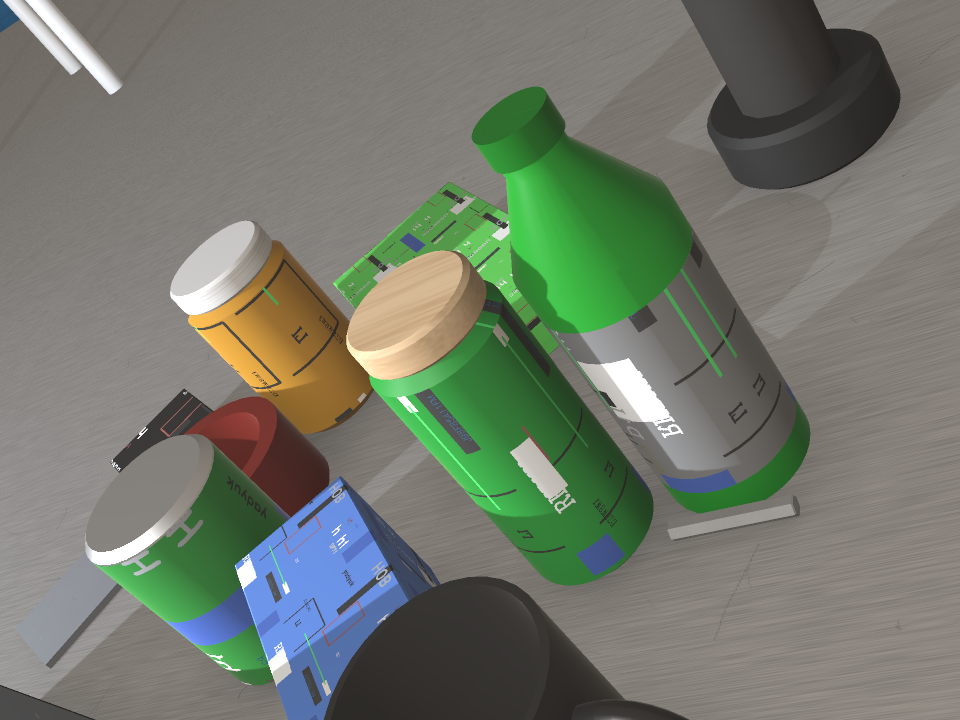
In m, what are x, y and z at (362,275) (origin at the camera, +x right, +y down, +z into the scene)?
(-0.073, -0.053, 0.717)

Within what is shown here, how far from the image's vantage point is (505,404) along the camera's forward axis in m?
0.421

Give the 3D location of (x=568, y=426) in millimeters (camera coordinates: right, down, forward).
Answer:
(34, 26, 441)

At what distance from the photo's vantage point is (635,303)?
0.401m

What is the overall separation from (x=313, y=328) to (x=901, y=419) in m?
0.333

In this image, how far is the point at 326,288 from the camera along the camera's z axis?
83.2cm

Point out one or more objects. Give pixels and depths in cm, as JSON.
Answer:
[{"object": "jar", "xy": [500, 417], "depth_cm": 42.2}, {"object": "bottle", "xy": [642, 311], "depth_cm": 40.3}]

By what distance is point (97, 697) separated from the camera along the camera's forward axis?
63.0 centimetres

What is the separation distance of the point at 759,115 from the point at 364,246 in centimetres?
34.4

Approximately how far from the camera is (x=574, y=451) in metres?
0.444

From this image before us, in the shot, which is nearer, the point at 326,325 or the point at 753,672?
the point at 753,672

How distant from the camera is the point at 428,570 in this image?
532mm

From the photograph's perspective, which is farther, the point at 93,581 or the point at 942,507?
the point at 93,581

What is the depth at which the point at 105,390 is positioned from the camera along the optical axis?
0.933 metres

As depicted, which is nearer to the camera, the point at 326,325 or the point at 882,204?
the point at 882,204

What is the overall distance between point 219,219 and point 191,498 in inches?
24.16

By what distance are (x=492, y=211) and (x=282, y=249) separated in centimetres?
12.5

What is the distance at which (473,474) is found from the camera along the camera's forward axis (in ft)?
1.443
